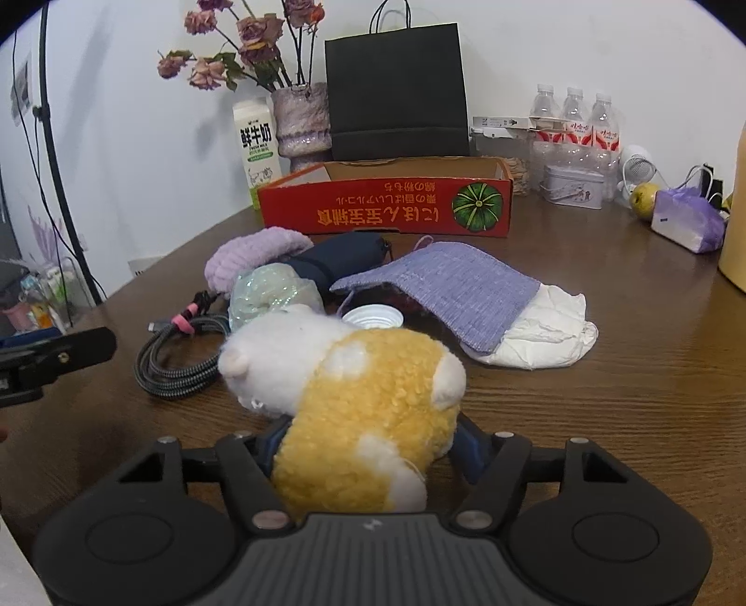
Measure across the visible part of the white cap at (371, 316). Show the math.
Actual span ≈ 4.0 cm
Opposite edges: (343, 316), (403, 316)
Span in the image = 403 − 343 = 60 px
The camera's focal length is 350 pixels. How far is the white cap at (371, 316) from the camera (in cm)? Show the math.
Distance = focal length × actual span ÷ span in the image = 350 × 4.0 ÷ 60 = 23.3 cm
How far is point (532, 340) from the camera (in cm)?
19.7
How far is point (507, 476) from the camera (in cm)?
7.1
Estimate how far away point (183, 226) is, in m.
0.937
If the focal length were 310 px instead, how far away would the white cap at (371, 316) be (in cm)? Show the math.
Distance = focal length × actual span ÷ span in the image = 310 × 4.0 ÷ 60 = 20.7 cm
